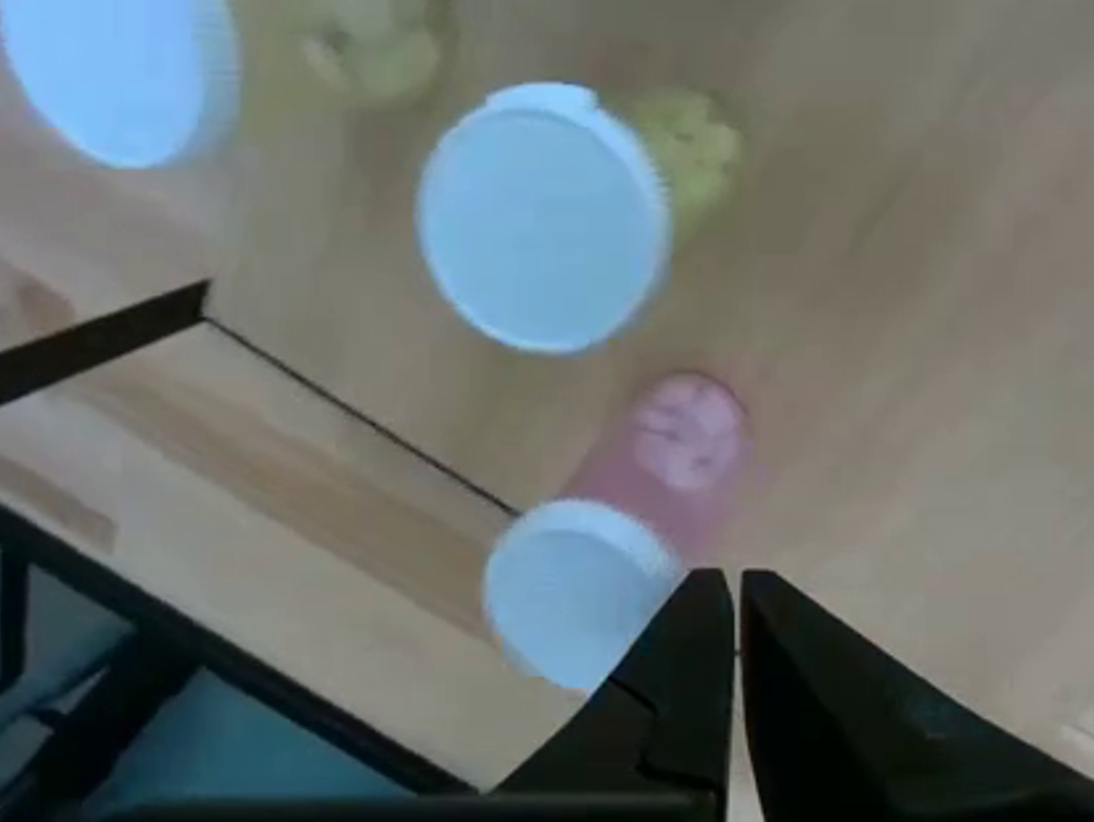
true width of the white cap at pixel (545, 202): 26 millimeters
